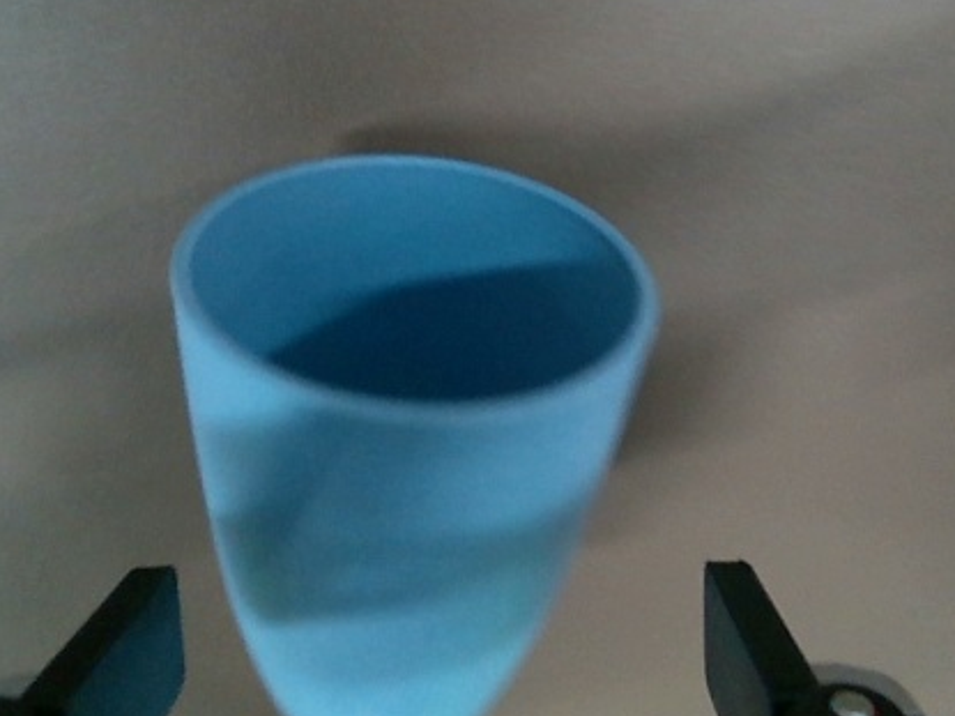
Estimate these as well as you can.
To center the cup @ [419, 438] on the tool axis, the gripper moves 0.1cm left and 4.0cm up.
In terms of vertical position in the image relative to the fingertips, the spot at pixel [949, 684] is further down.
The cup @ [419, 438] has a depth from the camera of 12.0cm.
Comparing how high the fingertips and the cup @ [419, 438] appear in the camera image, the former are lower.
